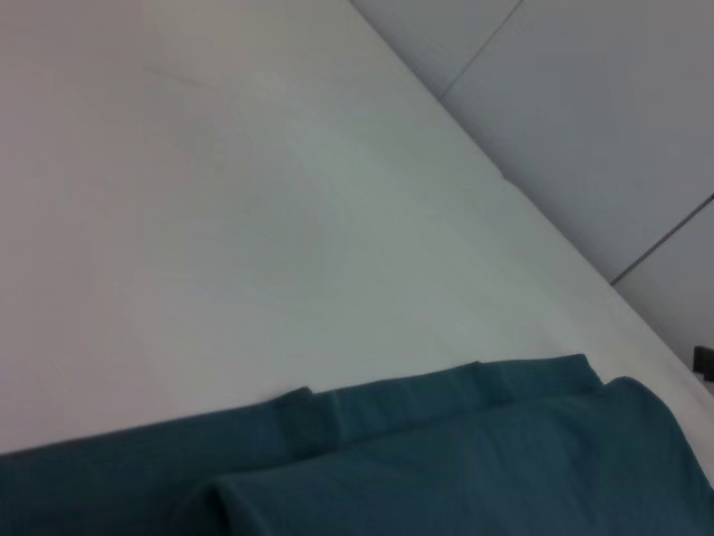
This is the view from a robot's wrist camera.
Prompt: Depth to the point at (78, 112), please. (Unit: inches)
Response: 14.9 in

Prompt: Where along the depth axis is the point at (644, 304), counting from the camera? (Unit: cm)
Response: 89.8 cm

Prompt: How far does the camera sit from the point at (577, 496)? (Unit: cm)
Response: 41.4 cm

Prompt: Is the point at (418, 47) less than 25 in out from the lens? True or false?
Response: False

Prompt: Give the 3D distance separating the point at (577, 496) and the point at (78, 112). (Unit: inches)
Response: 14.4 in

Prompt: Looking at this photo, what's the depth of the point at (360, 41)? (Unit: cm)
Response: 100.0 cm

